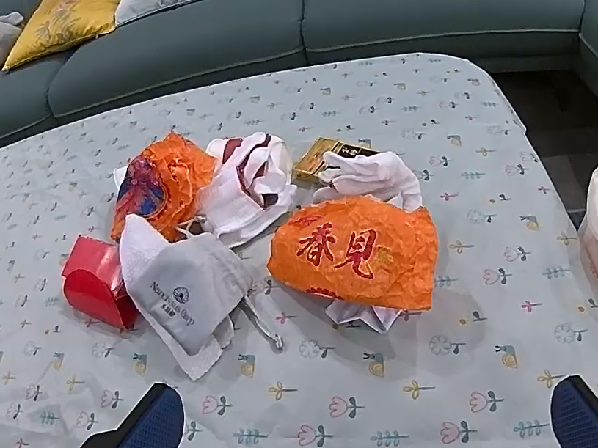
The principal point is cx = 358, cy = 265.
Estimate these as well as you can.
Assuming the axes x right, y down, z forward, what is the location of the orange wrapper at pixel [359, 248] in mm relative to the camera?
(-3, -1, 314)
